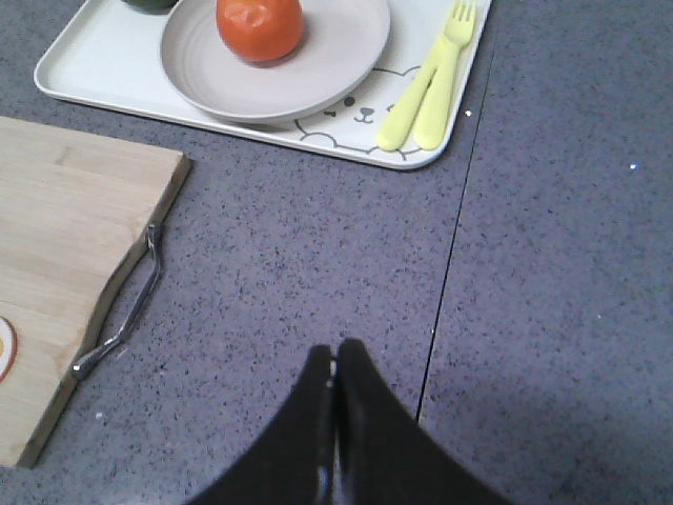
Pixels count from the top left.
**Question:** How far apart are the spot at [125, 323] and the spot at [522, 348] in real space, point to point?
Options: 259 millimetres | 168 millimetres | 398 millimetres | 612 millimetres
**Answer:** 259 millimetres

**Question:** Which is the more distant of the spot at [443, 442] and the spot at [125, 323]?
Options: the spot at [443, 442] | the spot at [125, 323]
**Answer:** the spot at [125, 323]

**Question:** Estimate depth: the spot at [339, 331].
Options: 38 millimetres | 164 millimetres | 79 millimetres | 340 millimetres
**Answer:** 340 millimetres

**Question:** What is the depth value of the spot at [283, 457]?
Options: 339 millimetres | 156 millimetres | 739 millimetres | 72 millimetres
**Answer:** 72 millimetres

